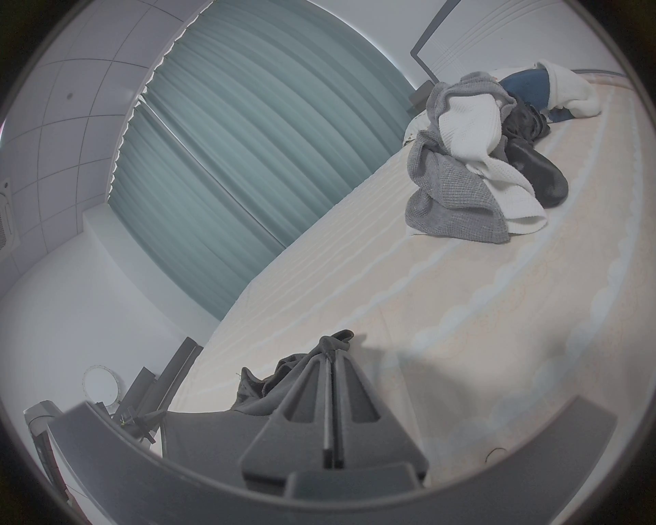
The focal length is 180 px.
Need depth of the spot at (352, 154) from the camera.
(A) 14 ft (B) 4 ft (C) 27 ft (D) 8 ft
B
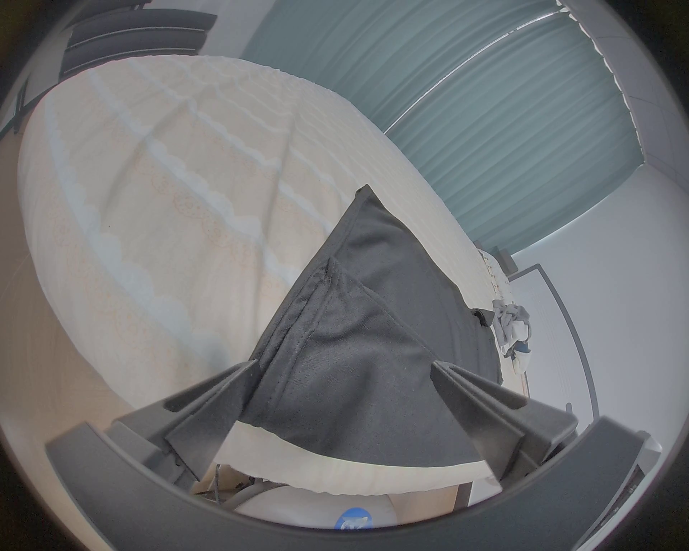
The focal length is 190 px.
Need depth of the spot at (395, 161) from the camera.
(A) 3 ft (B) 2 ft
B
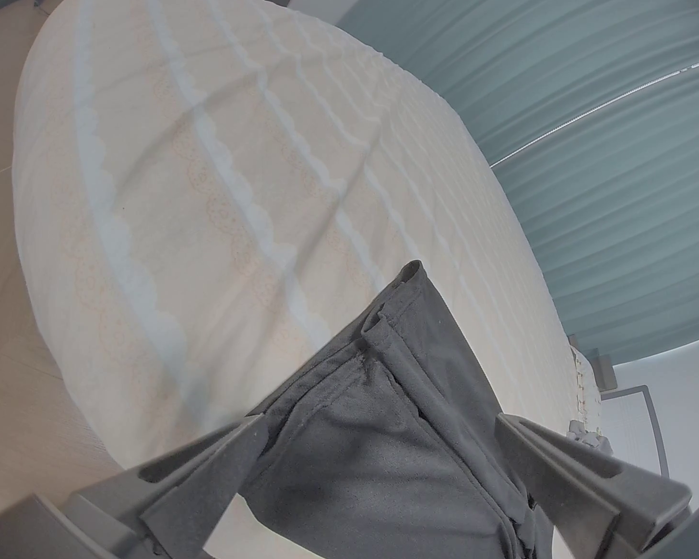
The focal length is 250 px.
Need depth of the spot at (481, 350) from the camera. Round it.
1 ft.
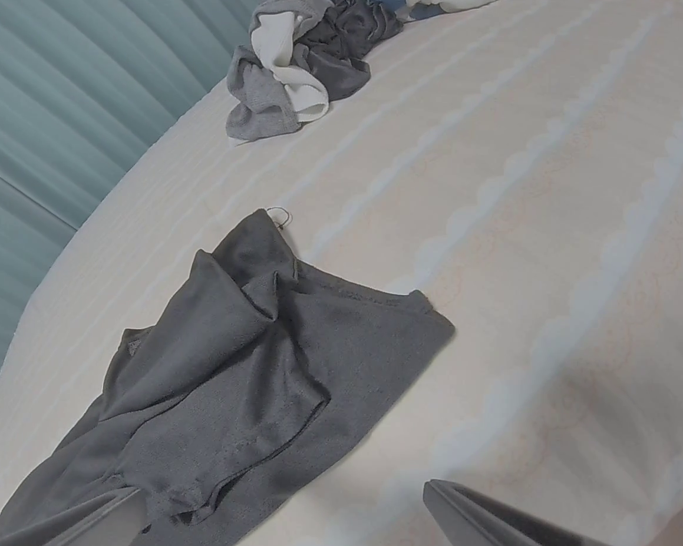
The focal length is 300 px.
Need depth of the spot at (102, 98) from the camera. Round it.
4 ft.
